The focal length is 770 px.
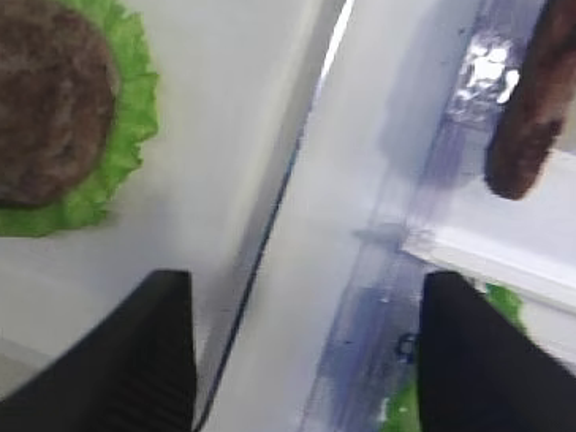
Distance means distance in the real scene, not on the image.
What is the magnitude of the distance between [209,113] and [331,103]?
0.054 metres

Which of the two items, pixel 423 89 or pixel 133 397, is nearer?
pixel 133 397

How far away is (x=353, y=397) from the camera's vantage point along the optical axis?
340 millimetres

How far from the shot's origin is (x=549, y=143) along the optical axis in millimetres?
233

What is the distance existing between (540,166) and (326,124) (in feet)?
0.376

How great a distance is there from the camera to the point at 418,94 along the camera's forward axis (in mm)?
323

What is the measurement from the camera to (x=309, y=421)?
0.344 m

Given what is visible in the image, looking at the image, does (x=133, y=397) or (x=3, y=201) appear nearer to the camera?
(x=133, y=397)

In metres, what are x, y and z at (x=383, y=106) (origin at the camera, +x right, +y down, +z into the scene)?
(0.041, -0.047, 0.326)

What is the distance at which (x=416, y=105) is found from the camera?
0.324m

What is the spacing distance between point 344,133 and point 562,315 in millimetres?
118

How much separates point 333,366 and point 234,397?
4.6 cm

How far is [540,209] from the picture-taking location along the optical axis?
320 millimetres

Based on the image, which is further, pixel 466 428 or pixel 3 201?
pixel 3 201

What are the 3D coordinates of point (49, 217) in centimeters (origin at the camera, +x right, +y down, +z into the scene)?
(-9.9, 0.0, 32.7)

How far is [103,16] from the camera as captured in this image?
0.316m

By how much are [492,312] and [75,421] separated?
53 millimetres

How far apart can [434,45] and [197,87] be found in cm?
10.4

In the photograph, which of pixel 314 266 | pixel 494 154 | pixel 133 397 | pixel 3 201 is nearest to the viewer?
pixel 133 397

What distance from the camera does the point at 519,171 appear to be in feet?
0.787

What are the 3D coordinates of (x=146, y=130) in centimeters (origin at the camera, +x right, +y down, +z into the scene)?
(-5.8, -3.5, 31.9)

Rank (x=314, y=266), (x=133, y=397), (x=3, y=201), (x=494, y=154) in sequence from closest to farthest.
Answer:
(x=133, y=397) < (x=494, y=154) < (x=3, y=201) < (x=314, y=266)

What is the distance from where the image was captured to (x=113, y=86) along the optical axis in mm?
312
